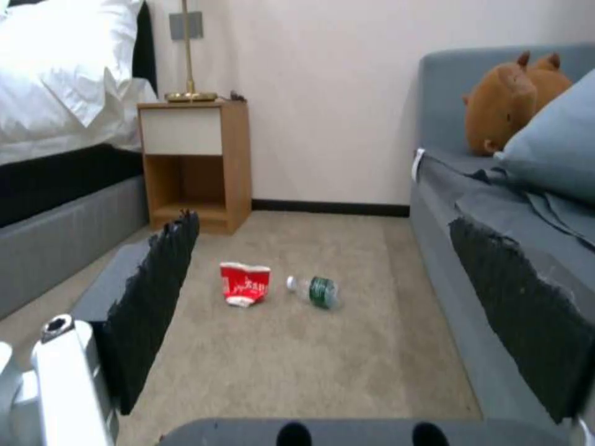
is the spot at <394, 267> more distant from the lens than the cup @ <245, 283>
yes
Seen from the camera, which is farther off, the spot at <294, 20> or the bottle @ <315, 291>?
the spot at <294, 20>
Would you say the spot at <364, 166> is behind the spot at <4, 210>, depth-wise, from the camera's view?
yes
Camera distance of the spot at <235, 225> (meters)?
1.38 m
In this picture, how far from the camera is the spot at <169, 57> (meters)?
1.56 m
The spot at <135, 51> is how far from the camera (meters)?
1.47 m
